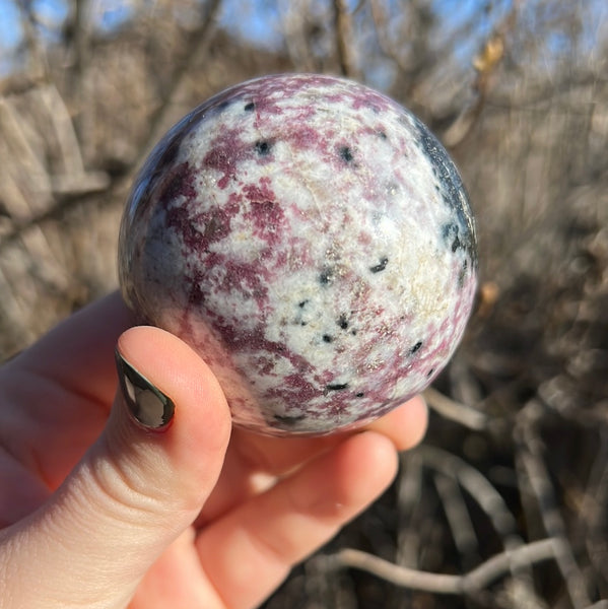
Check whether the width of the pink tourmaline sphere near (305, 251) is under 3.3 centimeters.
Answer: nope
